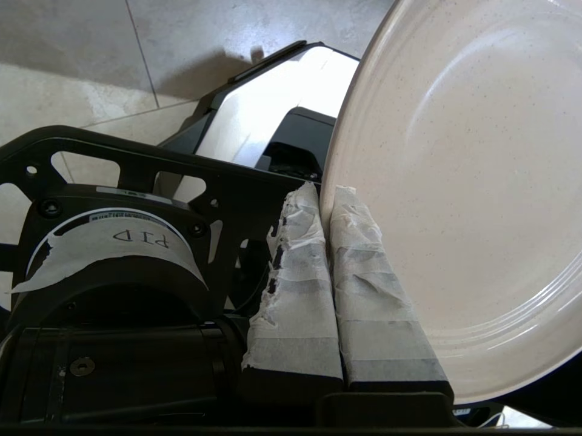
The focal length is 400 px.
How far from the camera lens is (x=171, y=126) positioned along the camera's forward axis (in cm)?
76.3

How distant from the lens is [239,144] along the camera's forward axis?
568mm

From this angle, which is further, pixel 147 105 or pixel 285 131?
pixel 147 105

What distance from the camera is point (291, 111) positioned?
574 millimetres

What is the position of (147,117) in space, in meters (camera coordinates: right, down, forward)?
(-0.271, -0.189, 0.741)

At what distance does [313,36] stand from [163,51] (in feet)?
0.946

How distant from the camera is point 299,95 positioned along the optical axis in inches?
22.42

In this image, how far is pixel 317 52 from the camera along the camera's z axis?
1.803 ft

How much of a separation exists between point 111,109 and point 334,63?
1.372 feet

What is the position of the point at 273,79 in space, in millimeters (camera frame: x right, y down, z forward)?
(-25, -193, 550)

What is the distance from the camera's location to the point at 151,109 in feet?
2.421

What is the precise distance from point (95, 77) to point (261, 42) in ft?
1.005

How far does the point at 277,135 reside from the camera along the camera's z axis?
0.587m

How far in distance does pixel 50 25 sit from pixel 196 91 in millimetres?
251

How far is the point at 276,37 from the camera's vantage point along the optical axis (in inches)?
29.85

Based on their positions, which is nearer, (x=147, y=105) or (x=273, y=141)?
(x=273, y=141)

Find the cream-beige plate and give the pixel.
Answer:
(508, 182)
